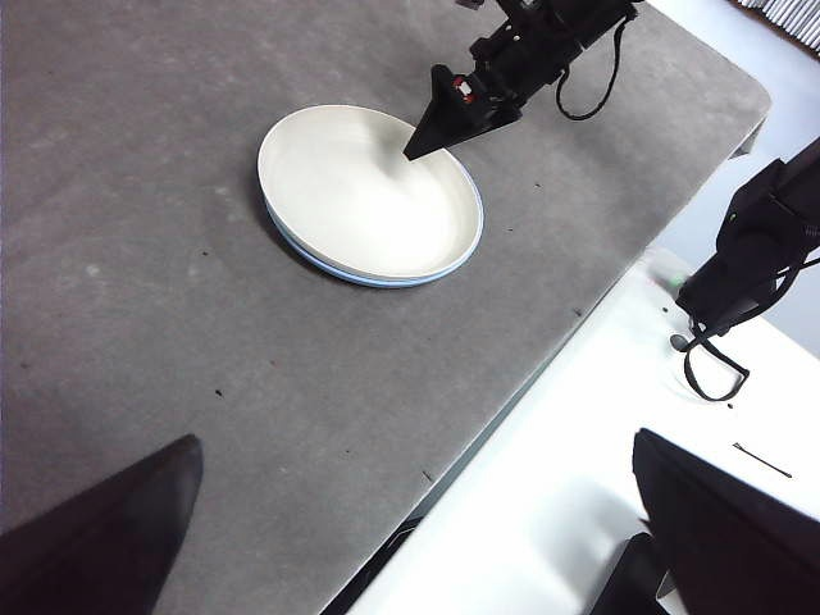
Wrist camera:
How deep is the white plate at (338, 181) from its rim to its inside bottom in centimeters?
2 cm.
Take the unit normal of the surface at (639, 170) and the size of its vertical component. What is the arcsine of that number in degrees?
90°.
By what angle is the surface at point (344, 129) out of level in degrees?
32°.
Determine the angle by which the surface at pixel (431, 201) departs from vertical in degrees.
86°.
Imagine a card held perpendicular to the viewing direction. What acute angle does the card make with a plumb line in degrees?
54°.
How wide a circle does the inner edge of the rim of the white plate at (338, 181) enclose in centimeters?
20 cm.
